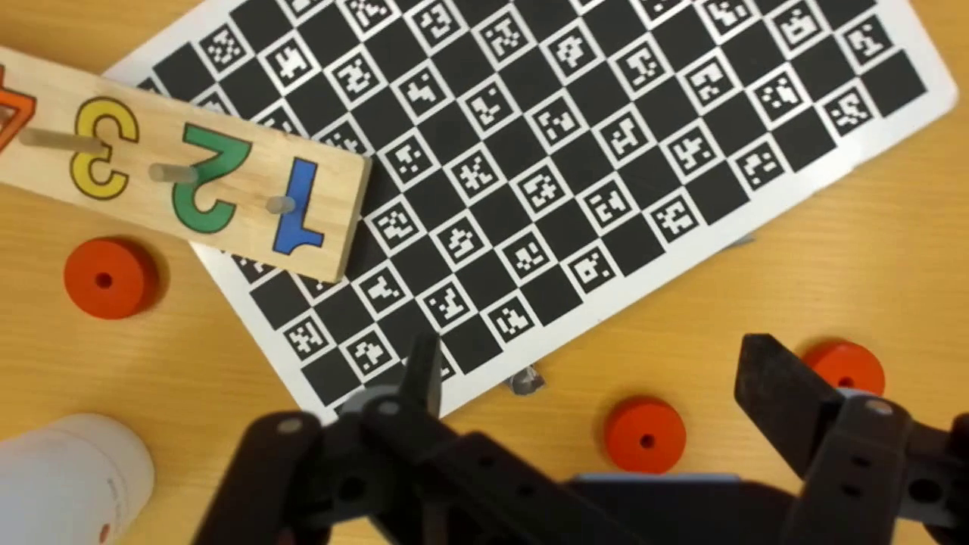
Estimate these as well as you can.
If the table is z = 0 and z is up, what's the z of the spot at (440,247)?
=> 0.016 metres.
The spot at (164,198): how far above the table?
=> 0.023 metres.
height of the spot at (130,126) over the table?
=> 0.021 metres.
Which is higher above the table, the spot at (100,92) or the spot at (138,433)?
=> The spot at (100,92).
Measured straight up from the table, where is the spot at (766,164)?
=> 0.019 metres.
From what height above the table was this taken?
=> 0.250 metres.
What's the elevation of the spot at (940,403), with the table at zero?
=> 0.000 metres.
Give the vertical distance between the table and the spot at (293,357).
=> 0.016 metres.
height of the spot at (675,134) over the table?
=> 0.016 metres.
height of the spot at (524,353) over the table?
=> 0.020 metres.
